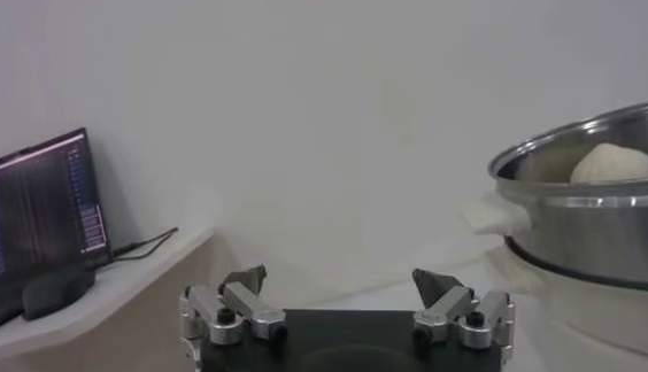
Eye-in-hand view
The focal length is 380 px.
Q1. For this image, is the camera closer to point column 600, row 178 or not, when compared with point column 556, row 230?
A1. No

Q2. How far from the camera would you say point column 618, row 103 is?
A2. Approximately 57.8 centimeters

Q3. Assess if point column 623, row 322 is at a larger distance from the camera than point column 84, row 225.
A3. No

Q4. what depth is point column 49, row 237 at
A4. Approximately 71.0 centimeters

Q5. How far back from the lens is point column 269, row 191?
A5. Approximately 69.4 centimeters

